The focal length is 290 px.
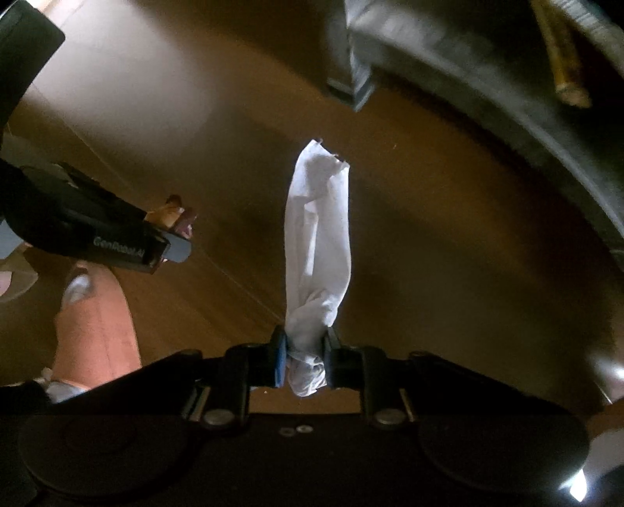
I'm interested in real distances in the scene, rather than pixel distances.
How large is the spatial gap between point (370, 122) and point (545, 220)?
0.618 ft

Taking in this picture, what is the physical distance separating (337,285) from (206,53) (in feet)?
1.104

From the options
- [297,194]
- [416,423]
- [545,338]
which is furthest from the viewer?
[545,338]

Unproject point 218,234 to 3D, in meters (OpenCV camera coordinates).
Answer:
(-0.079, -0.028, 0.260)

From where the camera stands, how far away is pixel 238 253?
255 millimetres

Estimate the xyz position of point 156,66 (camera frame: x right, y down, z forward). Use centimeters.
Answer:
(-20.4, -27.6, 29.4)

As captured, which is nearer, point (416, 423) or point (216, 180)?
point (416, 423)

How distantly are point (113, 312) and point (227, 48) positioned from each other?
33.1 centimetres

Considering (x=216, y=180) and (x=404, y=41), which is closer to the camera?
(x=404, y=41)

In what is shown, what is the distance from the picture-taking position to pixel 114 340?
0.250m

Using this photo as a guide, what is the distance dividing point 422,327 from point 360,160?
5.90 inches

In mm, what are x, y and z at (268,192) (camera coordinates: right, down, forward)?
(-31, -64, 251)

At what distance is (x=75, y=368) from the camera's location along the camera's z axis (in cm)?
20.6

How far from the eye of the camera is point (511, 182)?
0.675ft

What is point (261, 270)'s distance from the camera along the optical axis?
0.250 meters

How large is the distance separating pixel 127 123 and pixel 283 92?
21.5 cm

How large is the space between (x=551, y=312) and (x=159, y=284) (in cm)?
38.6

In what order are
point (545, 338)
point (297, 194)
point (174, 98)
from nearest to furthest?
point (297, 194) < point (545, 338) < point (174, 98)

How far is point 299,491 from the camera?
0.037 meters

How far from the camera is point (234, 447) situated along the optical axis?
4.7 centimetres

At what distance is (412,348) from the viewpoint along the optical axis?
22.2cm

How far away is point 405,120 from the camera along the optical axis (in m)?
0.228
